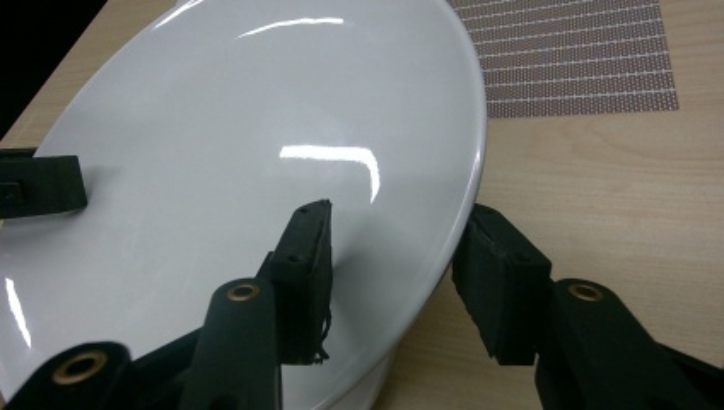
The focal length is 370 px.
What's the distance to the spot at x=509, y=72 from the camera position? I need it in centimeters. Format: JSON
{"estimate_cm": 22.2}
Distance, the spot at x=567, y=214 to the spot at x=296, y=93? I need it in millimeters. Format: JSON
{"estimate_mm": 134}
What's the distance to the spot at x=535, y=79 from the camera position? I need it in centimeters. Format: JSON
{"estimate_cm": 21.3}
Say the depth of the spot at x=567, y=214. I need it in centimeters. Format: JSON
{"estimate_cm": 17.2}
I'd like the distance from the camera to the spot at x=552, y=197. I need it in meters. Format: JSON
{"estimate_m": 0.179}
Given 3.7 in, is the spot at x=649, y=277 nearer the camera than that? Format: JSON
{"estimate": false}
